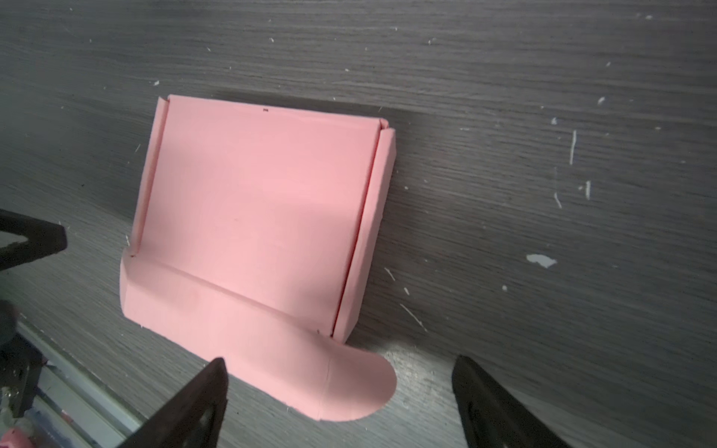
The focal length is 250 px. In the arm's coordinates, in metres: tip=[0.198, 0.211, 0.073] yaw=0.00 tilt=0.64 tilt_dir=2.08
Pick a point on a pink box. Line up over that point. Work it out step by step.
Pink box: pixel (245, 265)
Where the gripper would land: (382, 323)
Error right in the picture ~ -0.065 m
Error up in the picture ~ 0.034 m
Picture right, in the arm's axes = (cos(yaw), sin(yaw)) = (cos(0.00), sin(0.00)) = (1.000, 0.000)
Picture up, in the arm's axes = (-sin(yaw), cos(yaw)) = (0.000, 1.000)
Move = error right * picture right + error up * picture up = -0.065 * (1.000, 0.000) + 0.034 * (0.000, 1.000) = (-0.065, 0.034) m
New position = tip + move = (0.198, 0.211) + (-0.065, 0.034) = (0.133, 0.245) m
Distance to move = sqrt((-0.065)**2 + 0.034**2) = 0.073 m
Lined up to begin with (within 0.02 m)? 0.073 >= 0.02, so no
